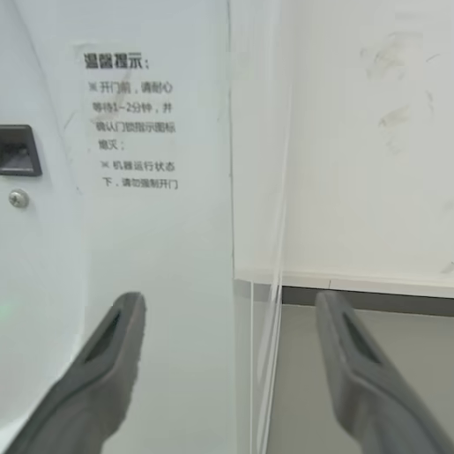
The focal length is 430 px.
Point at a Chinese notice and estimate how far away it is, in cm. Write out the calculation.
Location: (130, 92)
Edges: (124, 50), (138, 190)
Size in the image = √((138 − 124)² + (190 − 50)²) = 141 px
Physical size ≈ 4.7 cm
Depth = focal length × physical size / size in the image = 430 × 4.7 / 141 = 14.3 cm
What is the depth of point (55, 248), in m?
0.21
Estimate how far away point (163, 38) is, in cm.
13.7
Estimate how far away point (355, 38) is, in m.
0.65
